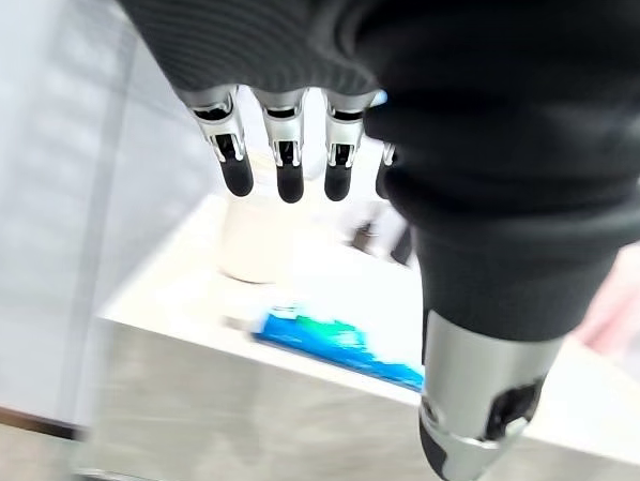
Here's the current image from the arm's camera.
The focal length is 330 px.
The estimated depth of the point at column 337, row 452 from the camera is 303 millimetres.
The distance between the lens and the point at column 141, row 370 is 257 millimetres.
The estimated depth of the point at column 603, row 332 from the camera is 770 millimetres.
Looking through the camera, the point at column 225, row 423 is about 280 millimetres away.
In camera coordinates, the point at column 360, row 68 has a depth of 67 millimetres.
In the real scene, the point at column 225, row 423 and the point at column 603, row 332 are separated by 923 millimetres, point to point.
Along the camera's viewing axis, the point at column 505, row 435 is 77 millimetres out.
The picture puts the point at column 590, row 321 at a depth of 790 millimetres.
